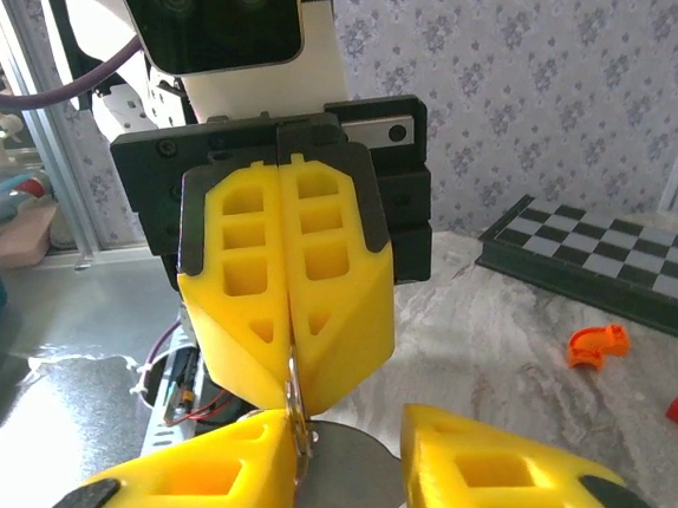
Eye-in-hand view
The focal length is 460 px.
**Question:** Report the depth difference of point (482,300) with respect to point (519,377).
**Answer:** Approximately 4.4 inches.

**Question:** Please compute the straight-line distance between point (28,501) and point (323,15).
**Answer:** Around 18.4 inches.

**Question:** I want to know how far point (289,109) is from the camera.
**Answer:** Looks like 6.2 inches.

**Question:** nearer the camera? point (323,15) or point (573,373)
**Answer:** Looks like point (323,15).

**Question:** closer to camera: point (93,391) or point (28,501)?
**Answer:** Should be point (28,501).

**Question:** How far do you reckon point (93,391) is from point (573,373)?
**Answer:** I get 20.3 inches.

